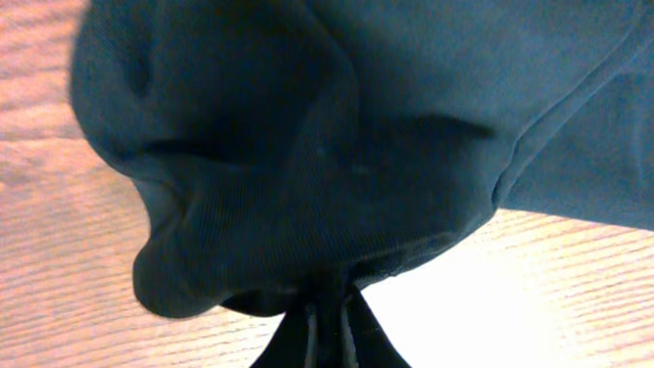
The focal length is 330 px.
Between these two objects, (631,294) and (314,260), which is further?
(631,294)

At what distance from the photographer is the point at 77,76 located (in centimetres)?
13.7

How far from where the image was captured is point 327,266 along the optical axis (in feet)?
0.339

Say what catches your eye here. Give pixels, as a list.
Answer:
- black fabric [306, 184]

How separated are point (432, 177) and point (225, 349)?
0.385 feet

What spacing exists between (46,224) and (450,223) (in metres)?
0.171

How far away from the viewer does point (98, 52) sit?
5.29 inches

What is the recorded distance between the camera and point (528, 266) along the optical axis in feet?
0.474

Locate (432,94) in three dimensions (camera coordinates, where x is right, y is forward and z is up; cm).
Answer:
(4.2, 13.5, 3.7)

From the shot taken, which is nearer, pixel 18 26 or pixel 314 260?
pixel 314 260

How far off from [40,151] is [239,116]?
8.9cm

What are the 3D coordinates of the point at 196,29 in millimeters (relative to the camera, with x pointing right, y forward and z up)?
(-53, 132, 62)

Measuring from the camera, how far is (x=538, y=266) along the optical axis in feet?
0.474

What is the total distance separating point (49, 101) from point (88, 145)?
2.4cm

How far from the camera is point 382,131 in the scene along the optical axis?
5.42 inches

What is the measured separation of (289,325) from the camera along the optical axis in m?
0.068

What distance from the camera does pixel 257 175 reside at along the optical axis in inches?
4.85
